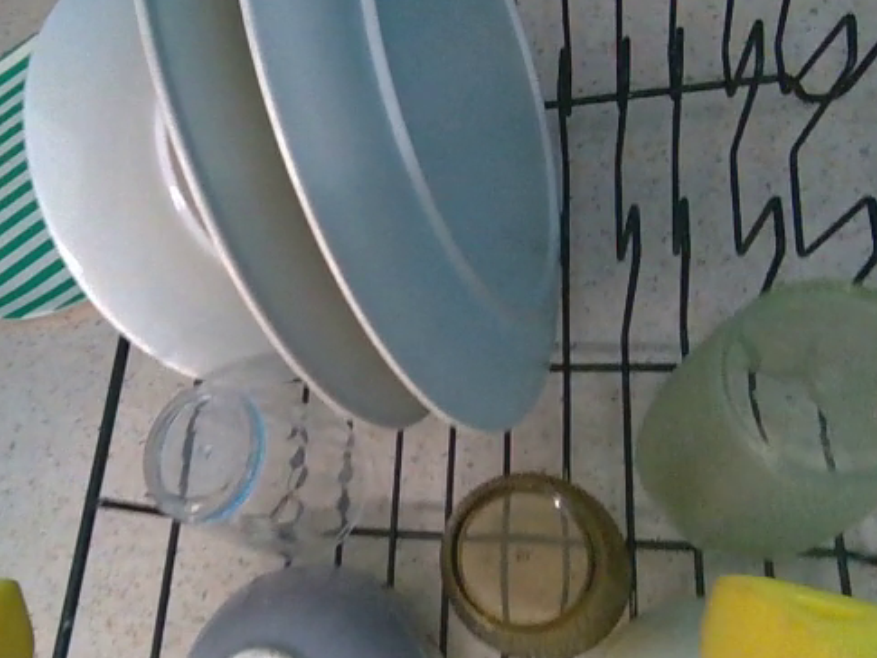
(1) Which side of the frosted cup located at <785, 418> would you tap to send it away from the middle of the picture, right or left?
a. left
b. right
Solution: a. left
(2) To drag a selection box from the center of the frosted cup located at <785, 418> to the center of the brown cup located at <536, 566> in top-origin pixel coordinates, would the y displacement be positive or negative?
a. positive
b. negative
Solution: a. positive
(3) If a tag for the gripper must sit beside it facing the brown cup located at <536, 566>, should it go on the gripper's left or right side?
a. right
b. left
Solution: a. right
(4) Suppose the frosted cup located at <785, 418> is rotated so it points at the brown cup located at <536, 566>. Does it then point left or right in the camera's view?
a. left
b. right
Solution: a. left
